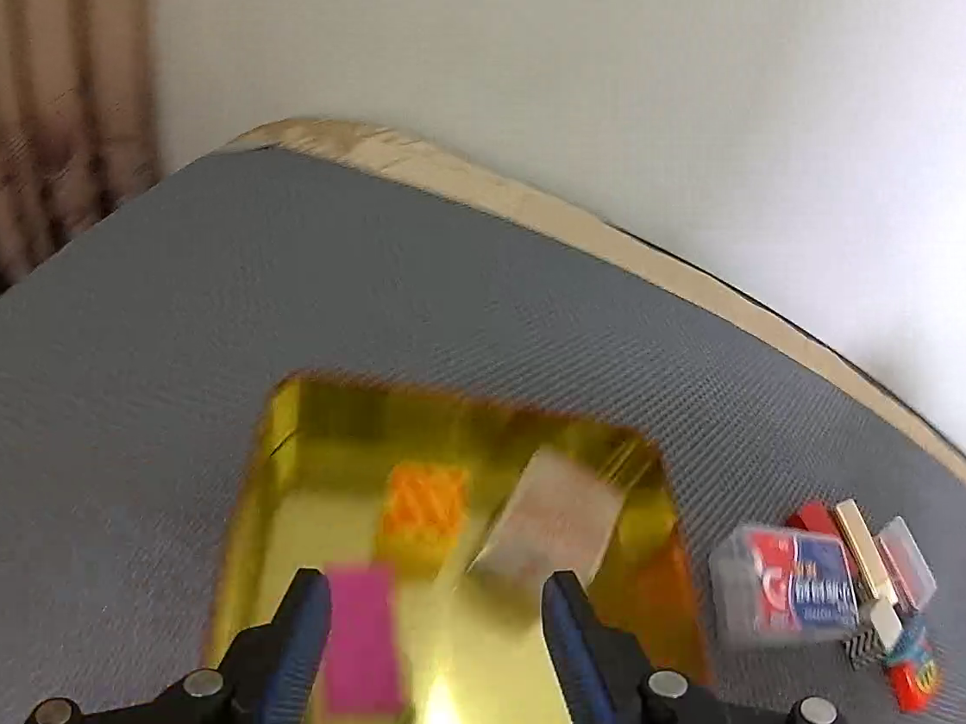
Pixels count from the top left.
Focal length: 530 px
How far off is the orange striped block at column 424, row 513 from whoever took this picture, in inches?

about 8.4 inches

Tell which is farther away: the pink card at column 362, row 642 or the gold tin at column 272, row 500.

the gold tin

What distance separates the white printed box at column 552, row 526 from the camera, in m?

about 0.207 meters

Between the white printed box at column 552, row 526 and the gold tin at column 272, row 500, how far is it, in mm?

about 123 millimeters

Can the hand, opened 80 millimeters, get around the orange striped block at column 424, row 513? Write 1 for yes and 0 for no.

1

